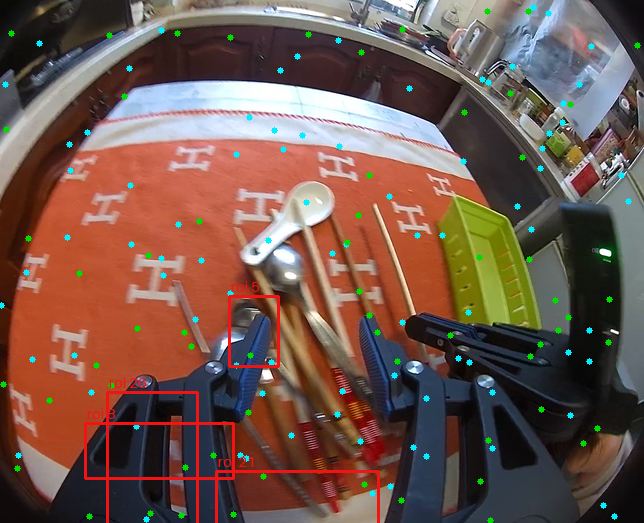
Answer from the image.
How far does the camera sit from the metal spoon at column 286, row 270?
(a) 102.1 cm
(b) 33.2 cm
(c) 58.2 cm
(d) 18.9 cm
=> d
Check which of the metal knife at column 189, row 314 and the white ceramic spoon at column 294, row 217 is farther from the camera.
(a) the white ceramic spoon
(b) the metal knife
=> a
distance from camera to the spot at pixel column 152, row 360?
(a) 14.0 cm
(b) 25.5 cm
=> a
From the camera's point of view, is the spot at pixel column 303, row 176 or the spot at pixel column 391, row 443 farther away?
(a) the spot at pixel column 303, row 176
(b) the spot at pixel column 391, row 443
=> a
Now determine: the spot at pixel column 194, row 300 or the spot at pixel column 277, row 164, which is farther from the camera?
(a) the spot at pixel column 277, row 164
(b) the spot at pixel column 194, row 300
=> a
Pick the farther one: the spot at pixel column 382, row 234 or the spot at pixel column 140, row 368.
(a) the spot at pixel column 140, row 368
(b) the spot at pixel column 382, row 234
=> b
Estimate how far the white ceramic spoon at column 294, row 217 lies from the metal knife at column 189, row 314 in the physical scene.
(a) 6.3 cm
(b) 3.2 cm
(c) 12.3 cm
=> c
